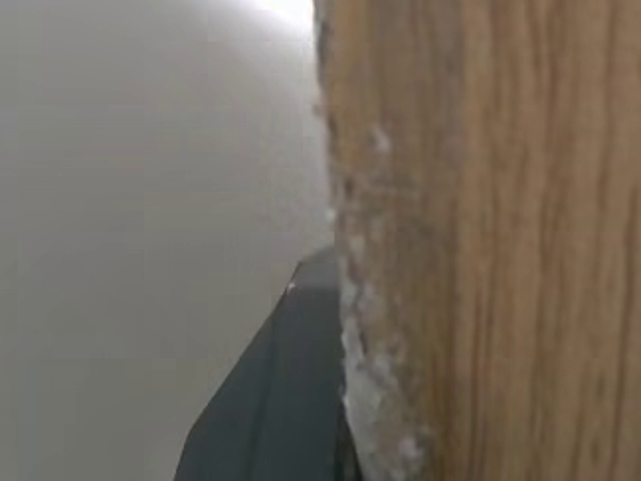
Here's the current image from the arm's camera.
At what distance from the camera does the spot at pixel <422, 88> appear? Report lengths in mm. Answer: 53 millimeters
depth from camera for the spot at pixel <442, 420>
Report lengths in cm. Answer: 5.8 centimeters
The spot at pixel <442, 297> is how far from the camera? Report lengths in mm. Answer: 56 millimeters
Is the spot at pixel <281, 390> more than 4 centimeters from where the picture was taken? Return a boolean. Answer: true
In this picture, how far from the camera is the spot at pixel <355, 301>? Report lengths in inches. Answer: 2.3 inches
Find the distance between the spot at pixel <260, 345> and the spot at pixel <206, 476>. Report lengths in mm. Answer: 14 millimeters
